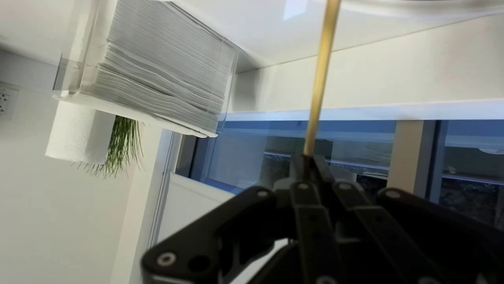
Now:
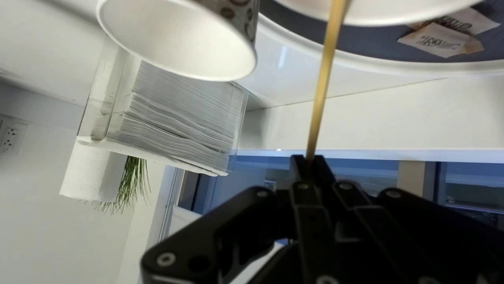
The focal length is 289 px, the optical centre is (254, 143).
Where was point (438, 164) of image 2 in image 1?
[437, 123]
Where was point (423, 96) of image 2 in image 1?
[424, 45]
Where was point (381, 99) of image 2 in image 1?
[379, 52]
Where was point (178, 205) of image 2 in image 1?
[176, 172]
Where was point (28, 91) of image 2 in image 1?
[16, 55]
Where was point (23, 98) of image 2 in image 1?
[12, 61]
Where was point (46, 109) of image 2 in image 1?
[37, 74]
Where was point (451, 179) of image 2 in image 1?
[451, 142]
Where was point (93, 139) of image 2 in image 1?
[68, 93]
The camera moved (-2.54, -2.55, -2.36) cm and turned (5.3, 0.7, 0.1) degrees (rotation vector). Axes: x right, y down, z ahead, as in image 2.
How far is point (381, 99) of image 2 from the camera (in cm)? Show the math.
In image 1: (379, 52)
Lens distortion: small
Without the rotation = (379, 52) rotated by (-5.3, -0.7, -0.1) degrees = (372, 81)
Disparity in y = 81 - 99 = -18 px
Pixels from centre = 81 - 143 = -62 px
Depth = (focal length × move down - pixels from centre × move ahead) / disparity = (289 × (-2.55) - (-62) × (-2.36)) / (-18) = (-736.95 - 146.32) / (-18) = -883.27 / (-18) = 49.1 cm
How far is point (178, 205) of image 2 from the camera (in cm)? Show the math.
In image 1: (176, 172)
Lens distortion: small
Without the rotation = (176, 172) rotated by (-5.3, -0.7, -0.1) degrees = (171, 200)
Disparity in x = 171 - 178 = -7 px, too small to triangulate
Estimated depth ≈ 116.9 cm
